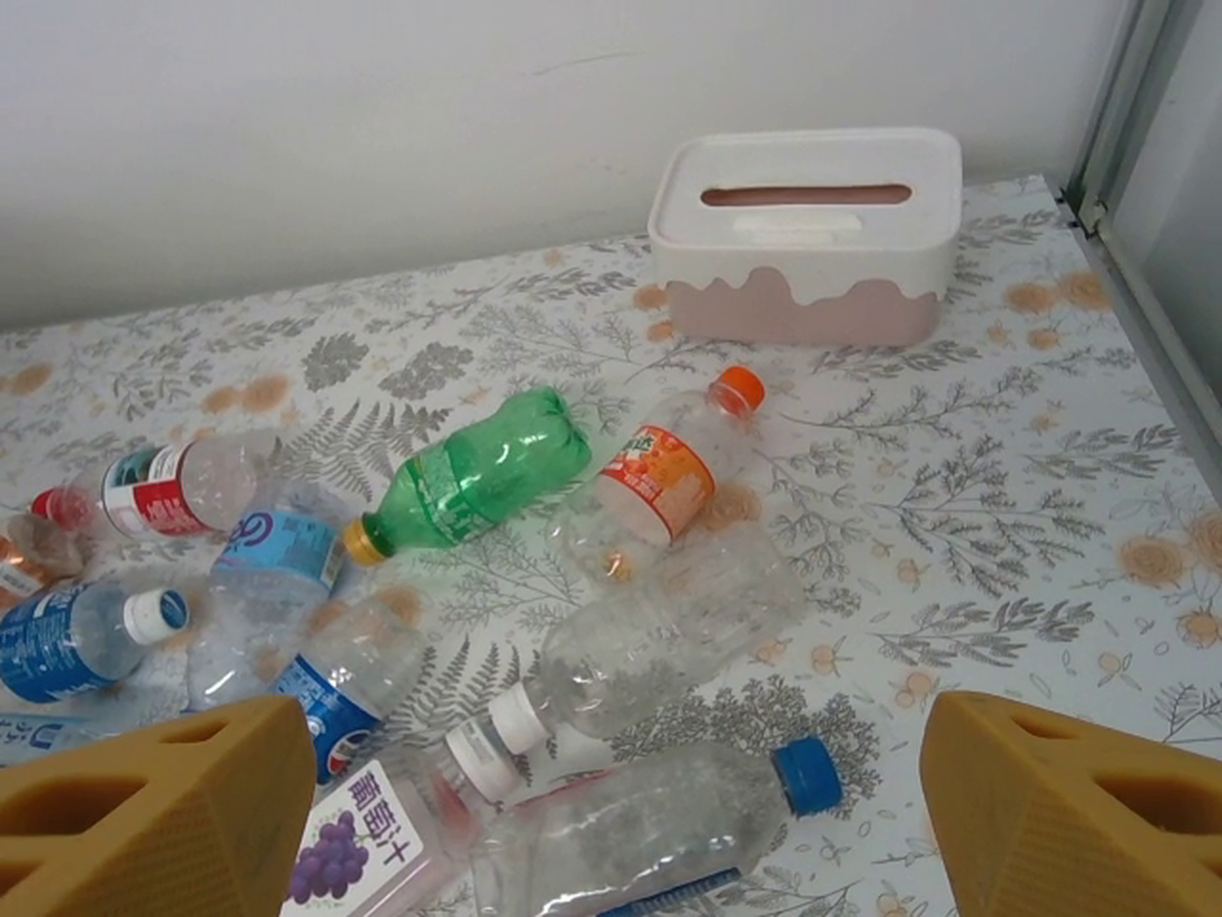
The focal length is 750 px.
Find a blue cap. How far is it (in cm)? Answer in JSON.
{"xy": [804, 763], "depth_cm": 32.4}
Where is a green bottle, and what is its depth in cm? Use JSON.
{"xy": [472, 478], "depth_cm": 43.9}
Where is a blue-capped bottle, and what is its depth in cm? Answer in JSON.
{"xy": [79, 639], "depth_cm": 42.6}
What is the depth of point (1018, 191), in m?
0.56
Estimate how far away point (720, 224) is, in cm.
47.9
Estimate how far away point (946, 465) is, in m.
0.44
